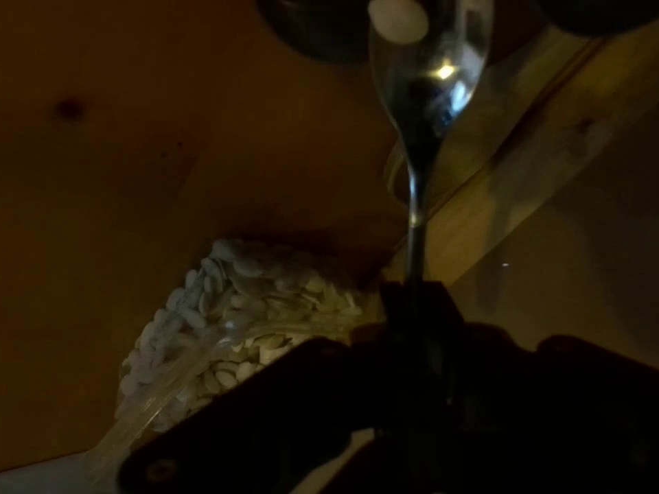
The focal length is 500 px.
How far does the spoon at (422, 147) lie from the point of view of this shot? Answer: ~145 mm
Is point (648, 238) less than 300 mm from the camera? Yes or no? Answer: yes
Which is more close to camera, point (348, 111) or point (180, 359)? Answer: point (348, 111)
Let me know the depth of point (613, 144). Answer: ~224 mm
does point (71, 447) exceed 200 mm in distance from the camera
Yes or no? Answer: yes
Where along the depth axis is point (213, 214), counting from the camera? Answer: ~247 mm
